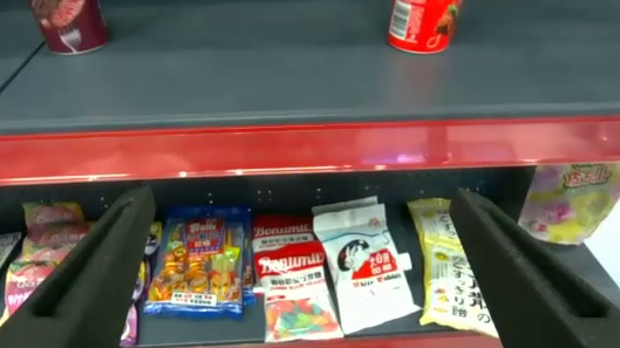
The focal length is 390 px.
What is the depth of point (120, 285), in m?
0.096
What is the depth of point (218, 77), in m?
0.364
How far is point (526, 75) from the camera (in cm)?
35.9
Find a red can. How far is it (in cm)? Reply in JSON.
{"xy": [423, 18], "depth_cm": 37.6}
